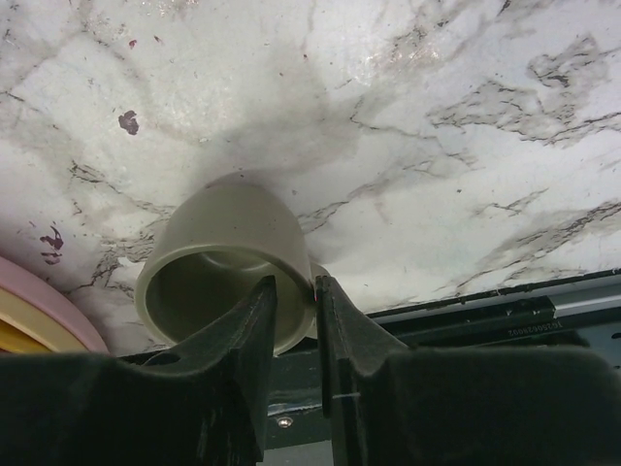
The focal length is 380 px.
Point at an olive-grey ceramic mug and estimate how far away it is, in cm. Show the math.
Position in the image: (231, 235)
Edge pixels: (149, 258), (311, 274)
Size in pixels = √((311 − 149)² + (274 − 258)²) = 163 px
Physical size ≈ 5.7 cm
Depth = focal length × physical size / size in pixels = 380 × 5.7 / 163 = 13.3 cm
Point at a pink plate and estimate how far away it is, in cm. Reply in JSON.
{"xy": [17, 281], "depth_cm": 16.8}
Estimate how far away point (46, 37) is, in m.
0.131
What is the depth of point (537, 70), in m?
0.148
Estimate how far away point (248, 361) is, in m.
0.093
